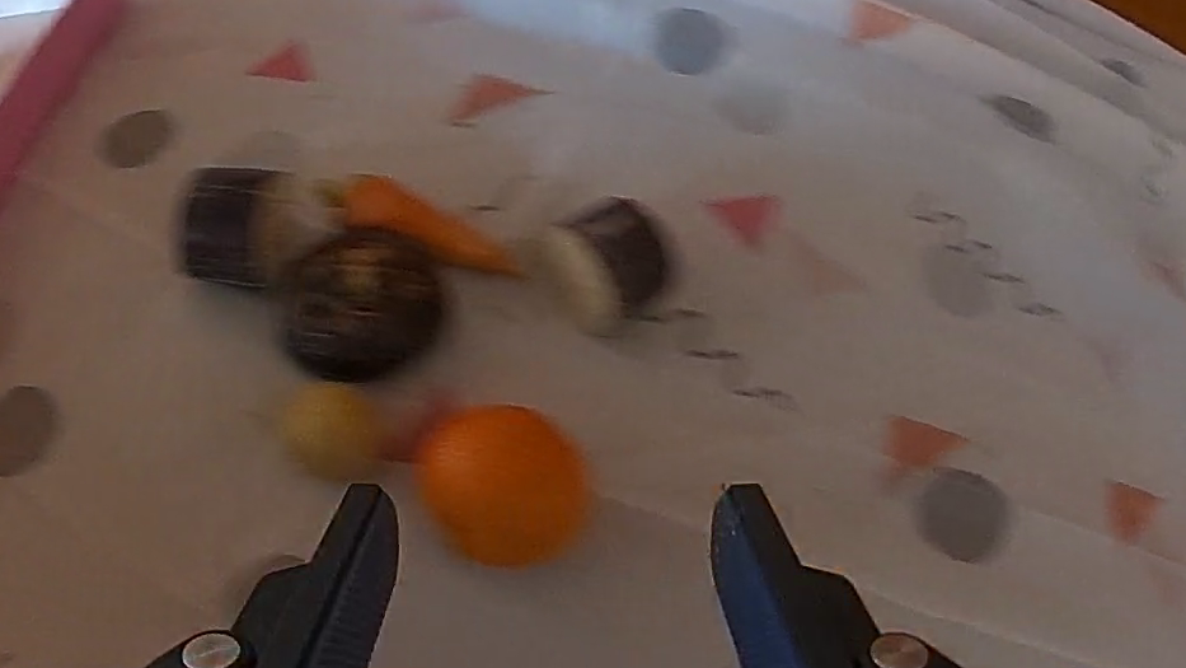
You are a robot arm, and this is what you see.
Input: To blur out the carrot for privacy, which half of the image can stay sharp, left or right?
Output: Right.
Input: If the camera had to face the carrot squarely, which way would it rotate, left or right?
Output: Left.
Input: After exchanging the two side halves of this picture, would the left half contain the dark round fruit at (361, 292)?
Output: No.
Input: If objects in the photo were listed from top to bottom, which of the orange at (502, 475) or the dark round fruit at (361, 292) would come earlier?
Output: The dark round fruit.
